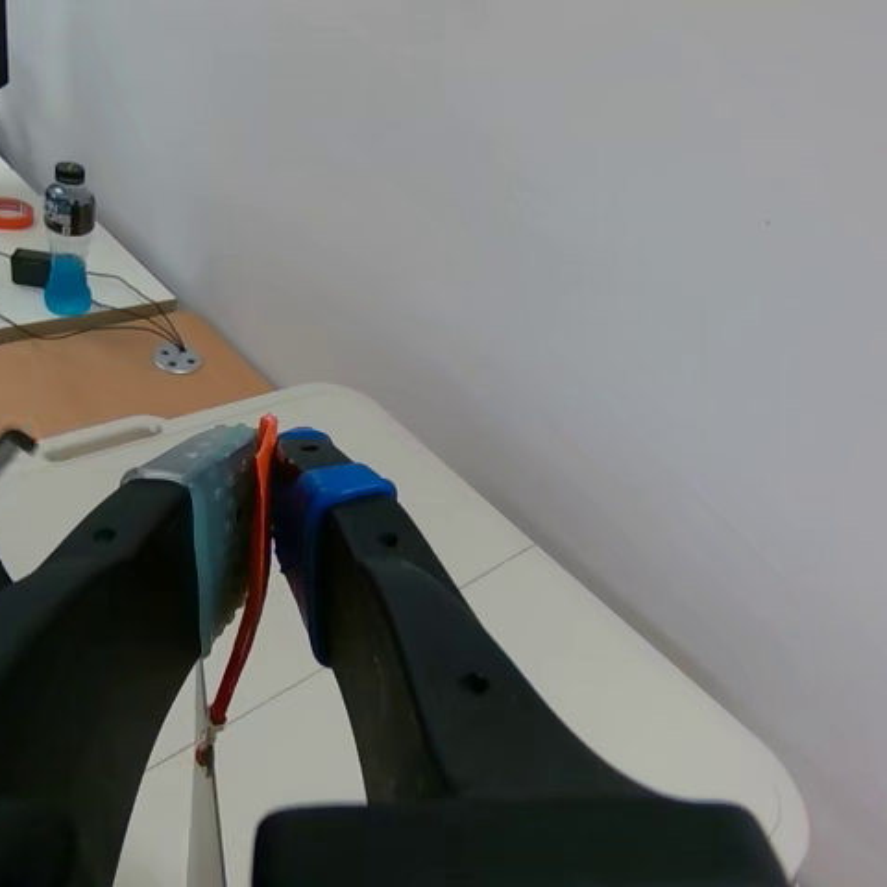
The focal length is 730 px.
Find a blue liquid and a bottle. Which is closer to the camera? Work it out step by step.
Blue liquid: at (65, 296), depth ≈ 108.8 cm
Bottle: at (71, 204), depth ≈ 98.8 cm
Depths: 98.8 < 108.8
Closer to the camera: bottle
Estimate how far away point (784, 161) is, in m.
0.525
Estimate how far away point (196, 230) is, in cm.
112.6
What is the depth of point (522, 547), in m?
0.642
